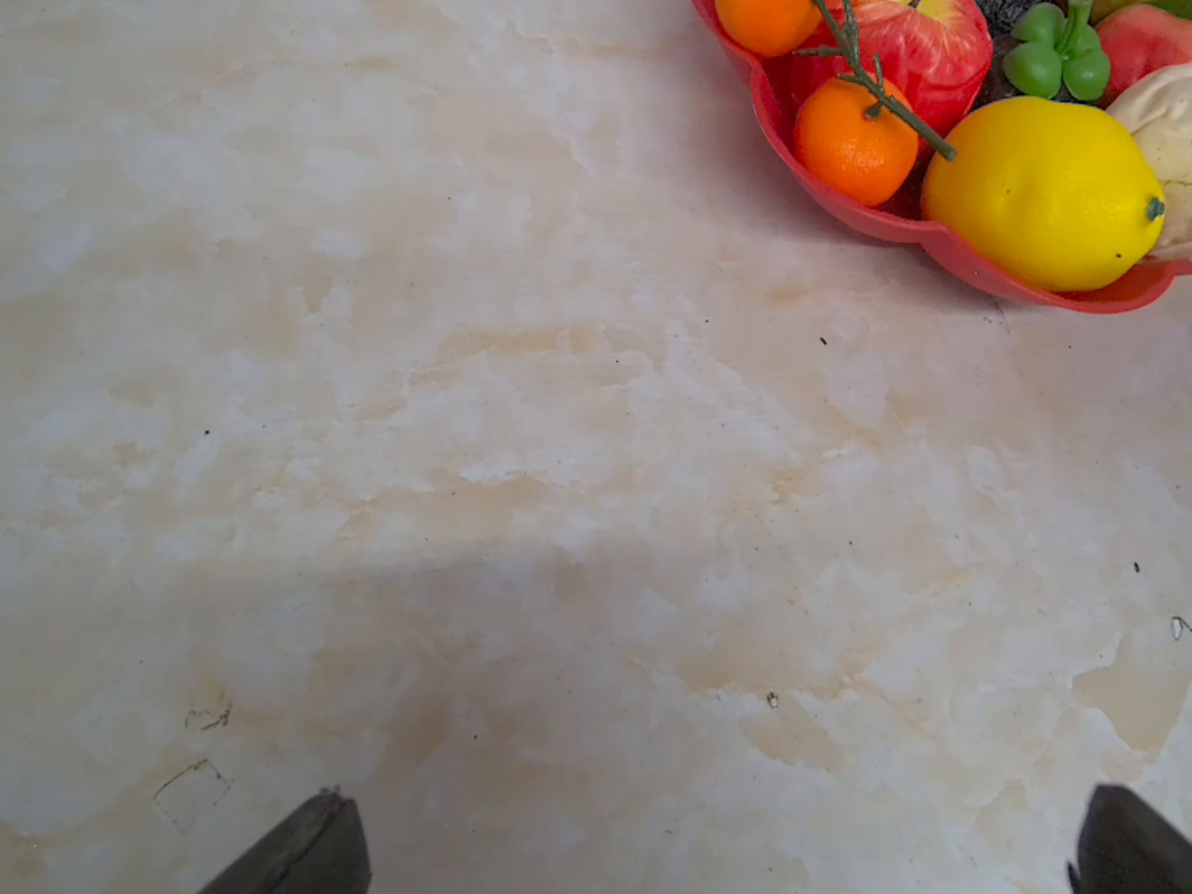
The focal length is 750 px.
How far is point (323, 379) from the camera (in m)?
0.23
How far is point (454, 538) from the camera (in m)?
0.21
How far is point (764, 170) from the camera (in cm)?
30.9
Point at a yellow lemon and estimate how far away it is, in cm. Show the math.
Location: (1048, 192)
Endpoints: (957, 126), (1147, 252)
Size in pixels = √((1147 - 957)² + (252 - 126)²) = 228 px
Physical size ≈ 7.2 cm
Depth = focal length × physical size / size in pixels = 750 × 7.2 / 228 = 23.7 cm
